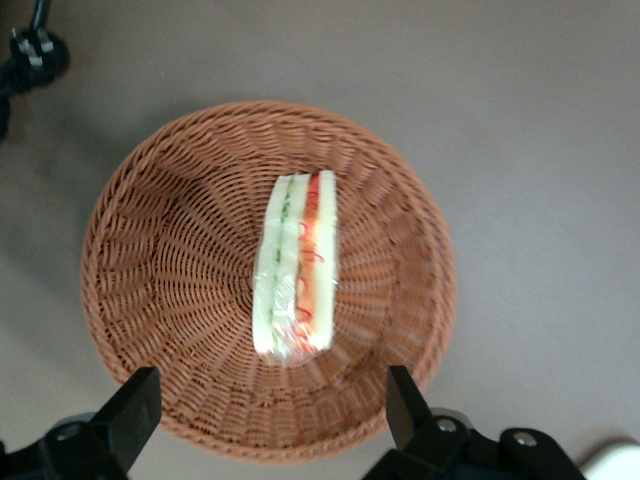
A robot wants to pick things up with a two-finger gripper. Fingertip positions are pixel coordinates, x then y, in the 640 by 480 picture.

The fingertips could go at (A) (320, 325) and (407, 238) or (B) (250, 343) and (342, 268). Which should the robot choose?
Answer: B

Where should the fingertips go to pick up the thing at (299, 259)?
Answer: [[242, 293], [346, 284]]

